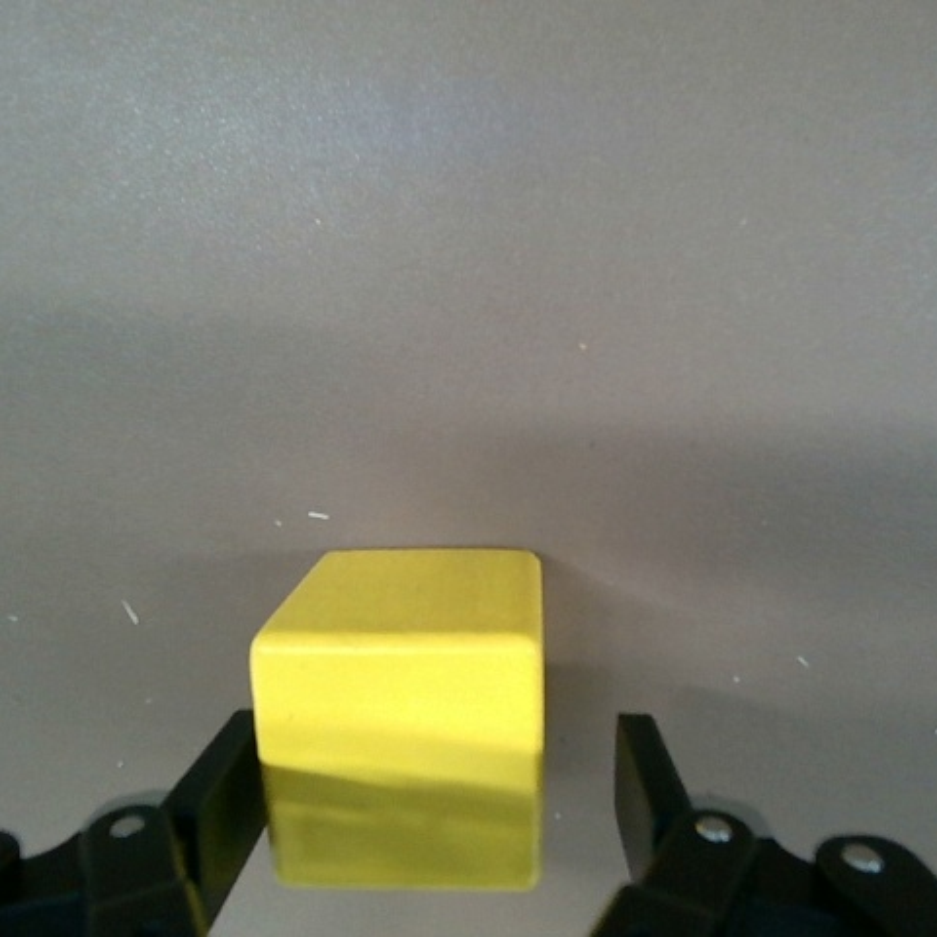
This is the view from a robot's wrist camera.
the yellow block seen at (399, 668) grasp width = 4.8 cm
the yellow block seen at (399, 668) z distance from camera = 12.6 cm
